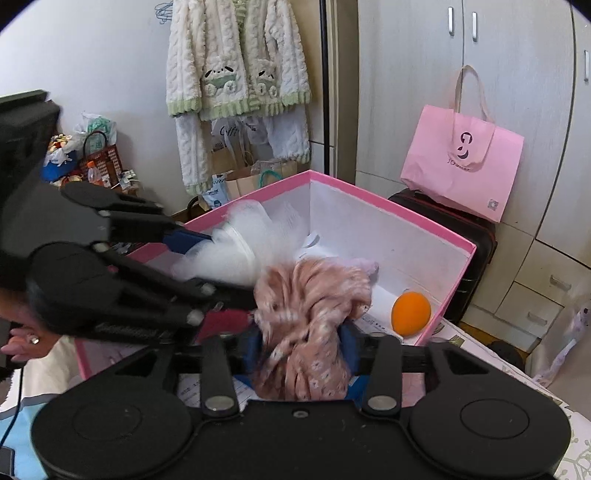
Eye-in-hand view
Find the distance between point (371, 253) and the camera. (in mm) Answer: 297 millimetres
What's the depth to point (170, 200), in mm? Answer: 1501 millimetres
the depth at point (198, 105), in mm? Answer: 777 millimetres
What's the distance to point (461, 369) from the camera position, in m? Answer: 0.07 metres
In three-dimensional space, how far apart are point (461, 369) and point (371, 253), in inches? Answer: 9 inches
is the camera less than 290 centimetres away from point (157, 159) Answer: yes
